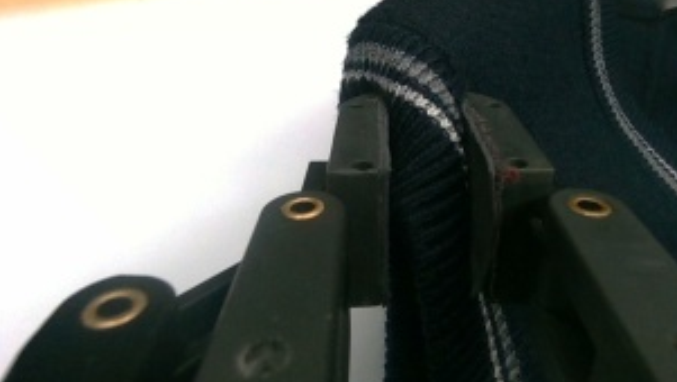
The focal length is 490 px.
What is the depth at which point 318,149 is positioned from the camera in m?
0.21

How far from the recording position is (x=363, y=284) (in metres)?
0.09

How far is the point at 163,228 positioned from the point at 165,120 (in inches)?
2.07

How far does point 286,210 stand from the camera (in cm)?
8.1

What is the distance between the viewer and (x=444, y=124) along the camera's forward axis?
0.11m

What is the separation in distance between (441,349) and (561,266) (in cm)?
3.9

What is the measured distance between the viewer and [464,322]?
101 millimetres

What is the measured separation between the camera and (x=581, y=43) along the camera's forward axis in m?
0.17

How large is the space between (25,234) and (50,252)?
0.01 meters

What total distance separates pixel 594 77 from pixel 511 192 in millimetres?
115

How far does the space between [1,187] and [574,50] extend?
22.1cm

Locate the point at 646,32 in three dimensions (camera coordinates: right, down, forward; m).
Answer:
(0.123, -0.063, 0.178)

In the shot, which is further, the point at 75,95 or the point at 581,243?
the point at 75,95

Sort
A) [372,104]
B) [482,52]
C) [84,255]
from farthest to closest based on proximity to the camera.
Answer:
[84,255] → [482,52] → [372,104]

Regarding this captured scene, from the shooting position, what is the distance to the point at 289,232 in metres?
0.07

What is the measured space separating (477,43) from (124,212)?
143 millimetres

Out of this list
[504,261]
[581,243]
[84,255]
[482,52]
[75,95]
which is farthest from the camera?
[75,95]

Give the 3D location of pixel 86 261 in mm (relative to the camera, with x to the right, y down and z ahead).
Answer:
(-88, 25, 184)

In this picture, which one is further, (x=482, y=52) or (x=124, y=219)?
(x=124, y=219)

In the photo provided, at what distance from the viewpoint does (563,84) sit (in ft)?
0.55

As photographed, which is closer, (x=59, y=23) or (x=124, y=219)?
(x=124, y=219)

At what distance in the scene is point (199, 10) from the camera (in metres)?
0.26

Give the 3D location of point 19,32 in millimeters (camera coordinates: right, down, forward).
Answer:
(-149, -75, 243)
